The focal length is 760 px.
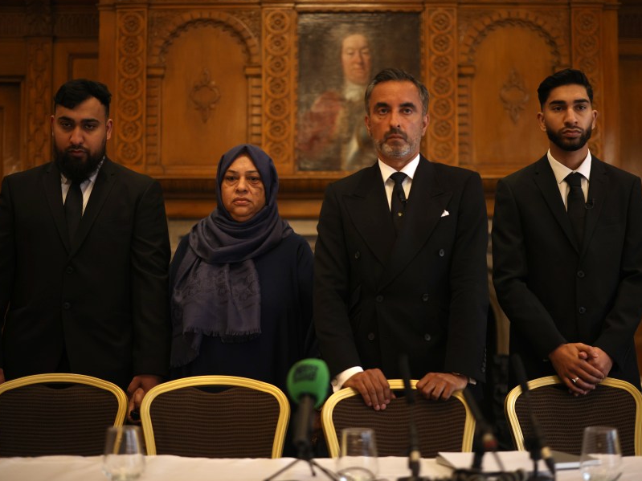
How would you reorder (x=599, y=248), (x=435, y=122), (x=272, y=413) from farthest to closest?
1. (x=435, y=122)
2. (x=599, y=248)
3. (x=272, y=413)

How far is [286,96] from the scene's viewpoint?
4929mm

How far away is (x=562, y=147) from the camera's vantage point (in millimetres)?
2920

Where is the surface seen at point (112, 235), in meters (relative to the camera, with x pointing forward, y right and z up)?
(3.01, -0.82, 0.02)

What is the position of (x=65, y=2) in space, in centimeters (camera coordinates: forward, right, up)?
(539, -180, 169)

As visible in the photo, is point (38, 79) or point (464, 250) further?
point (38, 79)

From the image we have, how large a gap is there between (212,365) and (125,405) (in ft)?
1.65

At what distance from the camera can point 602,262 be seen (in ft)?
9.17

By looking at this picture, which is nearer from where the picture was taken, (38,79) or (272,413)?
(272,413)

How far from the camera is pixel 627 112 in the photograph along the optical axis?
214 inches

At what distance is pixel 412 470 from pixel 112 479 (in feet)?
2.21

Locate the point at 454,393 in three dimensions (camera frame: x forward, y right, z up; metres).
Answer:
(2.34, 0.41, -0.47)

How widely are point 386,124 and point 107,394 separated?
1326 millimetres

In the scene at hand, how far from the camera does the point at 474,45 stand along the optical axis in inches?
196

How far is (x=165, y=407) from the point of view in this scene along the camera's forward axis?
2.33 meters

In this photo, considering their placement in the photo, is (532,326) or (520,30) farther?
(520,30)

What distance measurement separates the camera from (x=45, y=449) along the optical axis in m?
2.40

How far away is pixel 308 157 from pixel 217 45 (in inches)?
38.1

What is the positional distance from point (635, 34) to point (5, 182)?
174 inches

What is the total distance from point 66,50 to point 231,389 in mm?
3901

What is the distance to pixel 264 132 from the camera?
4.92m

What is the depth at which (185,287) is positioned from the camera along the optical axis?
296 cm

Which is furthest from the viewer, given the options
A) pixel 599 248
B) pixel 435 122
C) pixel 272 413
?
pixel 435 122
